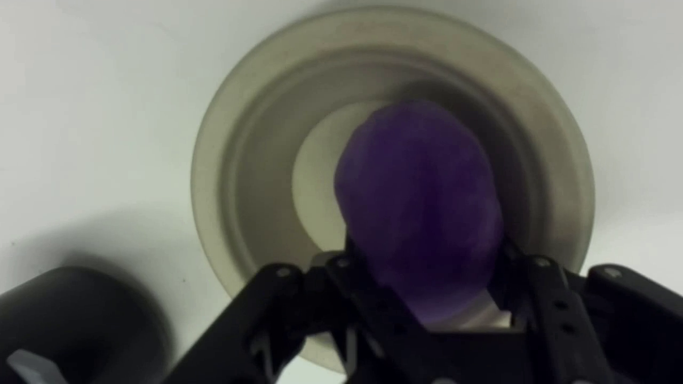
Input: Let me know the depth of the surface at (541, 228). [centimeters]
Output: The surface at (541, 228) sits 14.8 cm from the camera.
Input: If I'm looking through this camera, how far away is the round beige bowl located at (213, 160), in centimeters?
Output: In camera coordinates, the round beige bowl located at (213, 160) has a depth of 16.1 cm.
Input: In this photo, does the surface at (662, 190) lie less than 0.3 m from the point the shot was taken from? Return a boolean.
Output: true
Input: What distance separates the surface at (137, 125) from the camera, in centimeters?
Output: In camera coordinates, the surface at (137, 125) has a depth of 21.0 cm.
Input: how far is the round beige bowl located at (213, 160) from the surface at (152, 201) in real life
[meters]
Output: Measured in 3D, the distance from the surface at (152, 201) to the round beige bowl located at (213, 160) is 0.087 m.
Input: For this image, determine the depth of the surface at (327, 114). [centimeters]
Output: The z-distance from the camera to the surface at (327, 114) is 17.1 cm.
